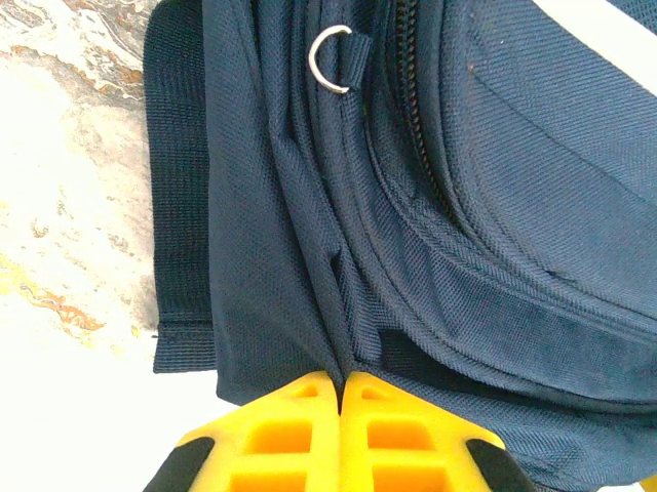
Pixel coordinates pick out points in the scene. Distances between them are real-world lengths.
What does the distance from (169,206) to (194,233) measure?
13 millimetres

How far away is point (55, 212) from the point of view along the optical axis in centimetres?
13.4

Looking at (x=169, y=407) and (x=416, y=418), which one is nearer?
(x=416, y=418)

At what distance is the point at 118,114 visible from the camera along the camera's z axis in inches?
5.61

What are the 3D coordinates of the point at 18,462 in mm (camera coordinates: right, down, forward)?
(-100, 70, 129)

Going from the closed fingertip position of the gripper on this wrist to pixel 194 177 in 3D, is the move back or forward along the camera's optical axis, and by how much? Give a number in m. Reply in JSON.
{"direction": "forward", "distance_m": 0.048}

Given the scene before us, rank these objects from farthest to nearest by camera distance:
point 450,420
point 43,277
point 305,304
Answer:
point 43,277, point 305,304, point 450,420

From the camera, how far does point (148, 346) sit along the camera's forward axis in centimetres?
14.8

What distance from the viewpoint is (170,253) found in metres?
0.143

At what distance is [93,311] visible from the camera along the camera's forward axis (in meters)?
0.140

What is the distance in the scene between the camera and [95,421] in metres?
0.140

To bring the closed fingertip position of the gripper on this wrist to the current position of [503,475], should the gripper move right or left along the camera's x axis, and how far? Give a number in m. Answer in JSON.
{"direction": "right", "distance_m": 0.022}

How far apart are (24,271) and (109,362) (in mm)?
41

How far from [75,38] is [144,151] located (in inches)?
1.66

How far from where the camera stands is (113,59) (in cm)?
14.2

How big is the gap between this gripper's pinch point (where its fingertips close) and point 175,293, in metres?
0.078

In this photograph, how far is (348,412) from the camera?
0.236 ft

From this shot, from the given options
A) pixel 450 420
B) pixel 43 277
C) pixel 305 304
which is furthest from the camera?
pixel 43 277

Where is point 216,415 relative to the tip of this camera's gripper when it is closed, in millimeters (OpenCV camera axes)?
(-46, 34, 68)

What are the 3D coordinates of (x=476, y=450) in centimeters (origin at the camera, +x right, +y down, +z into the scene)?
(2.3, 3.1, 6.0)

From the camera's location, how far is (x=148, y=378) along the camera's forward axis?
14.8 cm

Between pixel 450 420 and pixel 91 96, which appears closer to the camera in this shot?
pixel 450 420

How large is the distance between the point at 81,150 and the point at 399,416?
0.133 meters

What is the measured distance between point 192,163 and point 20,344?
81 mm

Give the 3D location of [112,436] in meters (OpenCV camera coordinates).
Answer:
(-0.076, 0.068, 0.143)

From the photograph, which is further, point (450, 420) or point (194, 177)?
point (194, 177)

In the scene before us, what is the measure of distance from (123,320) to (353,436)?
0.364ft
